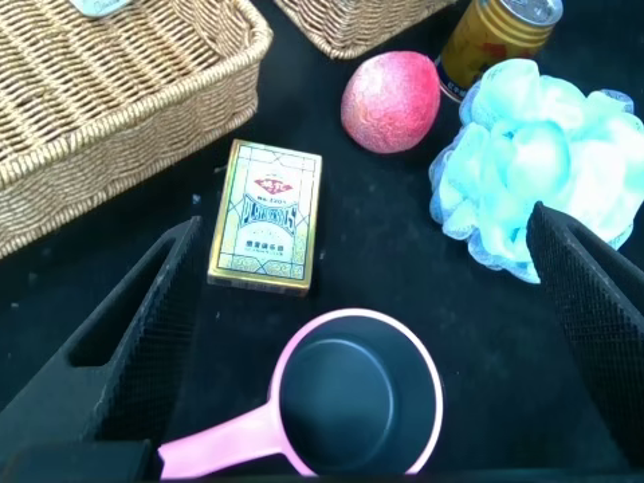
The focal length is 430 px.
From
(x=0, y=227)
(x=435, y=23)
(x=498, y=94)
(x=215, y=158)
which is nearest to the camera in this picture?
(x=0, y=227)

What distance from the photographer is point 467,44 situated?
0.340 m

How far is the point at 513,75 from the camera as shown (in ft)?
0.889

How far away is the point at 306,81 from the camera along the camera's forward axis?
1.127ft

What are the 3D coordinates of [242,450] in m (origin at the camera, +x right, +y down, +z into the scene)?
(-0.034, 0.089, 0.186)

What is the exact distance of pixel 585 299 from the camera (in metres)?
0.094

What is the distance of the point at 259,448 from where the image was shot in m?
0.189

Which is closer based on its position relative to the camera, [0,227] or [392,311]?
[0,227]

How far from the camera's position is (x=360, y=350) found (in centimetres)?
26.9

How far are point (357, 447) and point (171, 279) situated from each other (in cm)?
19.8

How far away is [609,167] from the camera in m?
0.242

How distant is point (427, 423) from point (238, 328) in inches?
4.67

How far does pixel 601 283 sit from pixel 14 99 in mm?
327

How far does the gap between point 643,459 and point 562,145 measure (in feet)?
0.682

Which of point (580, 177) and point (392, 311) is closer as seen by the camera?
point (580, 177)

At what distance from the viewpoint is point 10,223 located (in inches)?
9.03

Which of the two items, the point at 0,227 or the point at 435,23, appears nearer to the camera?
the point at 0,227

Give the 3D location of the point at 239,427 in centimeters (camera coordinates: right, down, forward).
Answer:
(-3.6, 8.1, 18.9)

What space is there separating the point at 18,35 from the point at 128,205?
0.143 meters

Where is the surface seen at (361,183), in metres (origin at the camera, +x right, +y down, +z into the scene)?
(0.029, -0.043, 0.319)

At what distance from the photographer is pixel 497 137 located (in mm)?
262

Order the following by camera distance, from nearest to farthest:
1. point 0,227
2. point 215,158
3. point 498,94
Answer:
point 0,227 < point 498,94 < point 215,158

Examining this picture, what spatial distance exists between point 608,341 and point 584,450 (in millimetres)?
252
